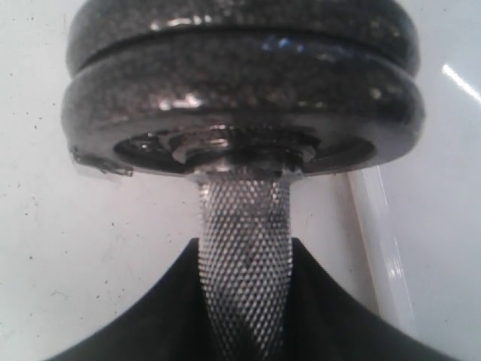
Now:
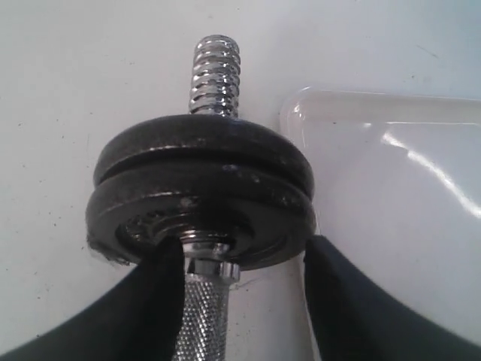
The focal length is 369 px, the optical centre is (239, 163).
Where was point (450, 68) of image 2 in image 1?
out of view
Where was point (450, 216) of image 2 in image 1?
out of view
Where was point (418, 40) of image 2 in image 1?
out of view
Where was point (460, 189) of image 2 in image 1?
out of view
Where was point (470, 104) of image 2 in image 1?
out of view
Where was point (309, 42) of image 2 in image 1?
out of view
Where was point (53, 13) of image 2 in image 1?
out of view
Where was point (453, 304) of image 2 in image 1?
out of view
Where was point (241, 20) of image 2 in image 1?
out of view
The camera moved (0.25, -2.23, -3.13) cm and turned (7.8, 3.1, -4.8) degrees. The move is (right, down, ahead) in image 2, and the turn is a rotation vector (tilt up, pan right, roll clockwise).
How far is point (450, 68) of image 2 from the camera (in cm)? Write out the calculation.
Same point in image 1: out of view, so can't triangulate
Depth by eye ≈ 30.5 cm
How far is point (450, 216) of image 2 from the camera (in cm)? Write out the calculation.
Same point in image 1: out of view, so can't triangulate
Depth by eye ≈ 24.7 cm
